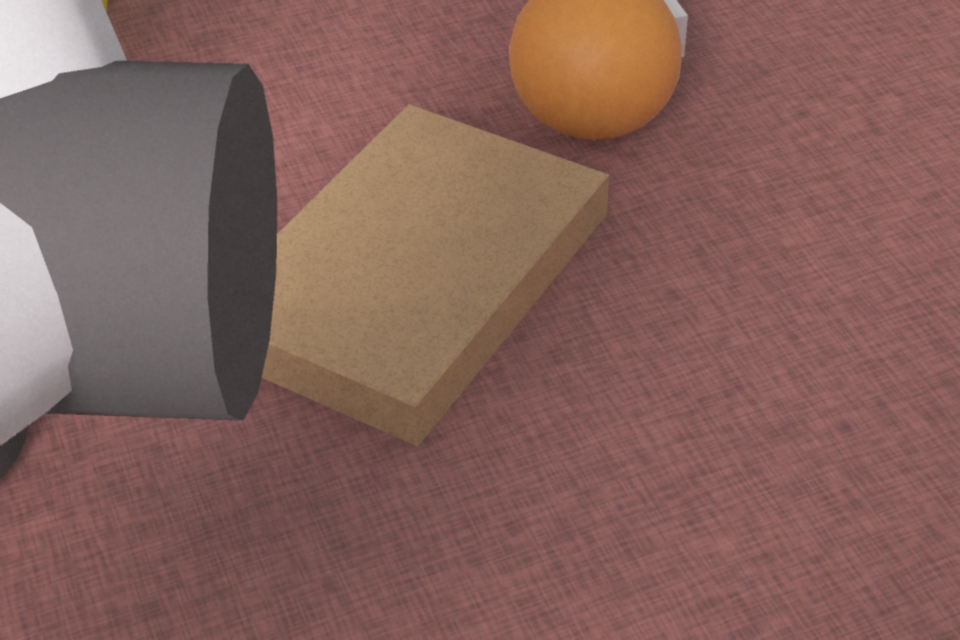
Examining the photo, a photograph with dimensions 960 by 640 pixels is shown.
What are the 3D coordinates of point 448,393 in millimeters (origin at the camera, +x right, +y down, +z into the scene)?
(-11, 26, 582)

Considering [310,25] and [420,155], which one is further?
[310,25]

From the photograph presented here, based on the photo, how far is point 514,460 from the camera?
0.570 metres

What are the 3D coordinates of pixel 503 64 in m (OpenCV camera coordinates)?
(0.010, -0.113, 0.736)

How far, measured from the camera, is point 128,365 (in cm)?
27.7

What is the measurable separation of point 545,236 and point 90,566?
20.4cm

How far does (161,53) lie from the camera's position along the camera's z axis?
746 mm

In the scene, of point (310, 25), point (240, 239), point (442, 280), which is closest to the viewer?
point (240, 239)

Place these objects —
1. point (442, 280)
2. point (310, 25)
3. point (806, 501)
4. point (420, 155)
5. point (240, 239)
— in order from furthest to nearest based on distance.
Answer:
point (310, 25)
point (420, 155)
point (442, 280)
point (806, 501)
point (240, 239)

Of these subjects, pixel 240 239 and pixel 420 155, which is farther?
pixel 420 155

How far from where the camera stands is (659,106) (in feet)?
2.214

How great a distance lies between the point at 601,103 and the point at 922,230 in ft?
0.446

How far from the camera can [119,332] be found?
27.4 centimetres

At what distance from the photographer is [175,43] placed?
75.2 cm

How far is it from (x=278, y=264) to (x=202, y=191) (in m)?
0.344

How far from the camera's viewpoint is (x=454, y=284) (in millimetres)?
602

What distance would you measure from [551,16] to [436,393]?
0.174m

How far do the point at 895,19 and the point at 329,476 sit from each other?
0.362 m

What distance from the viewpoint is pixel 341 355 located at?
57.7 cm

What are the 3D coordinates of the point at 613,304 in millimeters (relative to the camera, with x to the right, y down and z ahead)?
(50, -6, 625)

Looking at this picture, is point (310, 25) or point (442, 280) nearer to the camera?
point (442, 280)

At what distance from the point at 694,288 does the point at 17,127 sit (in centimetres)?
39.0

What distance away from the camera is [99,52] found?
29.4cm
